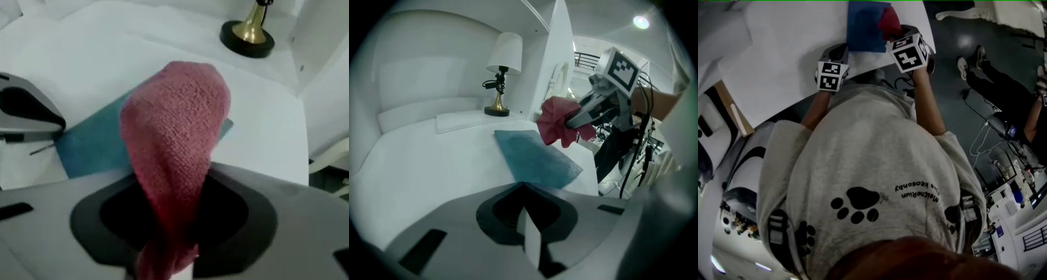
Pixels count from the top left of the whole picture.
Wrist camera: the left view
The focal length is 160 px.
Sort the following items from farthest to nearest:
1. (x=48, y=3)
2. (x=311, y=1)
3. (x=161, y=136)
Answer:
(x=48, y=3) → (x=311, y=1) → (x=161, y=136)

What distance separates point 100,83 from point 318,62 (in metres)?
0.40

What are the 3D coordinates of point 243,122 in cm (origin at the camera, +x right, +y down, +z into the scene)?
(10.9, -2.3, 23.3)

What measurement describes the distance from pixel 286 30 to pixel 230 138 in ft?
1.24

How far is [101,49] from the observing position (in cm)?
28.1

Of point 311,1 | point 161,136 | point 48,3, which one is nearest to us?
point 161,136

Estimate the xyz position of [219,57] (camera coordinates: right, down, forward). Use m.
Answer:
(0.094, -0.164, 0.277)

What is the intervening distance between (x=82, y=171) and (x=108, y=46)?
0.26m

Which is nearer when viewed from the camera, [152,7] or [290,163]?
[290,163]

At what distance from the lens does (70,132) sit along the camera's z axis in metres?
0.20

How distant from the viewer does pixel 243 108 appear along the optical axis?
0.791ft

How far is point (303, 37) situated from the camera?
0.776 feet

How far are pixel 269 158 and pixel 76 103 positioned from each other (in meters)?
0.31

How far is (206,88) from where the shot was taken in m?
0.09

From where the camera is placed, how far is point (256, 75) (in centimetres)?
27.2

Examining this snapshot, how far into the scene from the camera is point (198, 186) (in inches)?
3.36

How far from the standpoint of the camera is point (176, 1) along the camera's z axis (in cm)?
34.3

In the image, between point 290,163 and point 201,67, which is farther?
point 290,163

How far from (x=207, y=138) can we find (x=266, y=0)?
31.5cm

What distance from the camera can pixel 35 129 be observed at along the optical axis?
154mm

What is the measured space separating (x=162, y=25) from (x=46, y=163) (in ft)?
1.21

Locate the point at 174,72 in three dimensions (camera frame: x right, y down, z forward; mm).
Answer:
(0, -45, 98)

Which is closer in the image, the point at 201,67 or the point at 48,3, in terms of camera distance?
the point at 201,67
